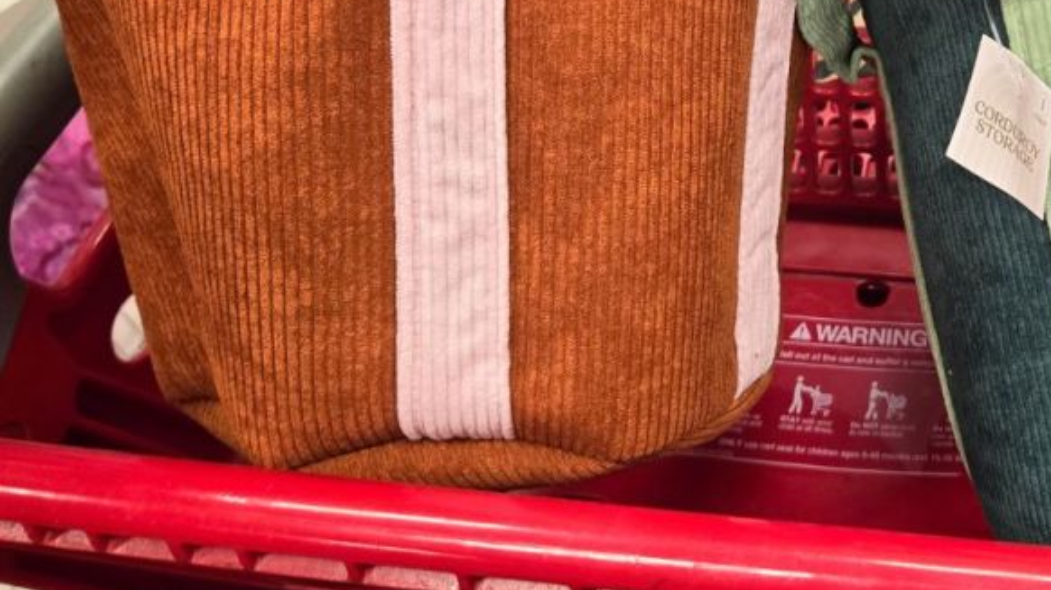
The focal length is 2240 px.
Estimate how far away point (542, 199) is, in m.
0.738
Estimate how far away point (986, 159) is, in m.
0.717
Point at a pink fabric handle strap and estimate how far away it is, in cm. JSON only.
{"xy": [470, 0], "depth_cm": 71.7}
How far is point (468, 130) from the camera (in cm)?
72.8
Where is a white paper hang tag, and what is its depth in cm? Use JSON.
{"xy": [1006, 127], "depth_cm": 71.6}
